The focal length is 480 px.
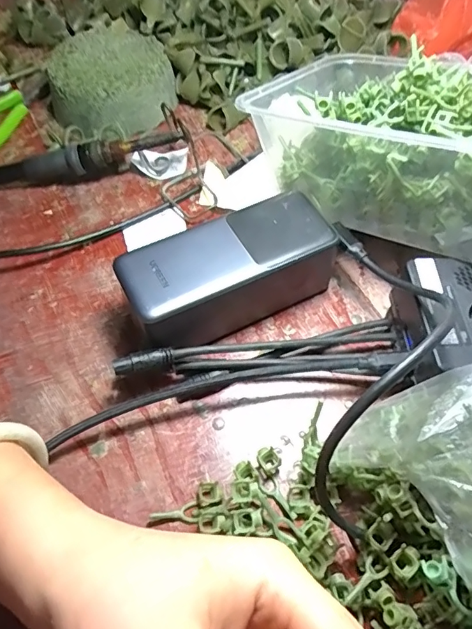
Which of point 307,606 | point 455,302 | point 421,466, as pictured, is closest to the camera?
point 307,606

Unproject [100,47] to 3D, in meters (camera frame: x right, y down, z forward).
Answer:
(-0.117, -0.231, 0.411)

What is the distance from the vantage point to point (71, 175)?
374 mm

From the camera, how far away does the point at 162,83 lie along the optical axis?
1.346ft

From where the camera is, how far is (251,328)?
30.8 cm

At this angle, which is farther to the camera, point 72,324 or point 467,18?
point 467,18

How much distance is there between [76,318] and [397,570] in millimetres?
232

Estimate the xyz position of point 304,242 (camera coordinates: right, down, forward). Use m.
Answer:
(0.041, -0.043, 0.283)

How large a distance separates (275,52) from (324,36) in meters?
0.044

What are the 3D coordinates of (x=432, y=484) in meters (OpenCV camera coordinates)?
(0.082, 0.071, 0.200)

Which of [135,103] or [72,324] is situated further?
[135,103]

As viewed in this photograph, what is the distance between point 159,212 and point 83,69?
0.135 meters

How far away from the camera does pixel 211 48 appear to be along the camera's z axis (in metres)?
0.432

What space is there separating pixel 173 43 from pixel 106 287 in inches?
9.29

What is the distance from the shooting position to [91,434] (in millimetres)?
269

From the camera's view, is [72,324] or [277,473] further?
[72,324]

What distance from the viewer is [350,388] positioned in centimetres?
28.7

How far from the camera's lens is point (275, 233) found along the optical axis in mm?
289

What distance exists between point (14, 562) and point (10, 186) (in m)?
0.298

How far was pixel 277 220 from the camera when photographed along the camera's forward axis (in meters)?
0.293

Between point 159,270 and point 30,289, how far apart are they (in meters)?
0.112

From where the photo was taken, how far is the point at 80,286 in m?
0.328

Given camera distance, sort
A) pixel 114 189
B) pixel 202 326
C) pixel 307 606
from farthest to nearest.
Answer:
pixel 114 189, pixel 202 326, pixel 307 606
